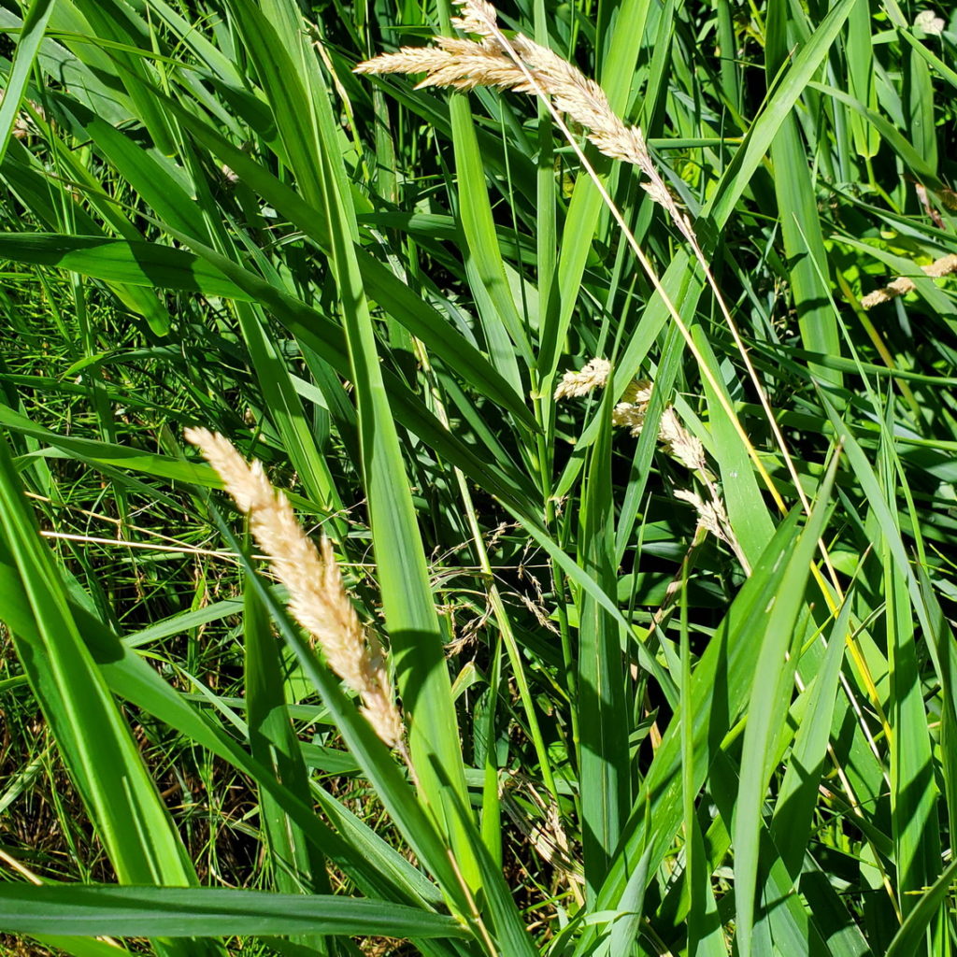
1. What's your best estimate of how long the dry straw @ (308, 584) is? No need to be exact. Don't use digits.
twelve centimetres
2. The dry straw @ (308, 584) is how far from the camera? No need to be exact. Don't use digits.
thirty-nine centimetres
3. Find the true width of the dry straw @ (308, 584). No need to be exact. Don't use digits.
two centimetres
